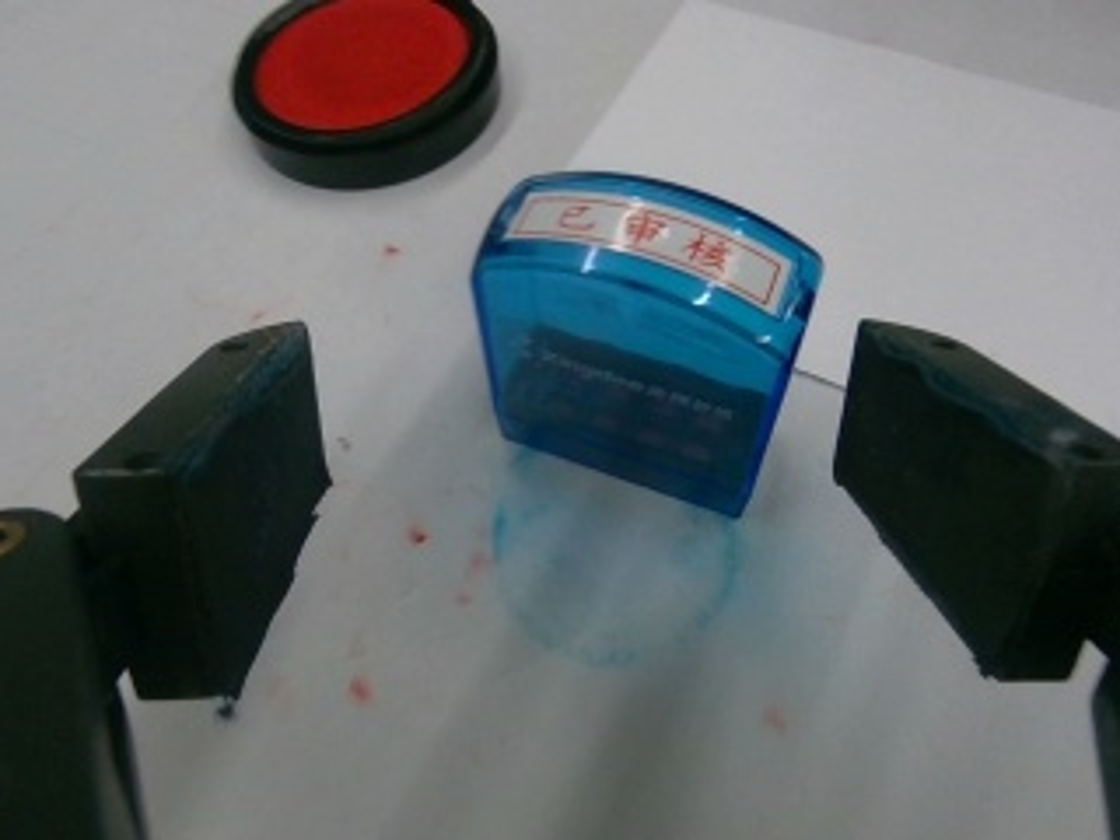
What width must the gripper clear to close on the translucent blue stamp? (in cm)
4.6

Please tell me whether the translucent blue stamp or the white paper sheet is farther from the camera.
white paper sheet

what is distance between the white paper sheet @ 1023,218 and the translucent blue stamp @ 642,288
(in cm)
12.5

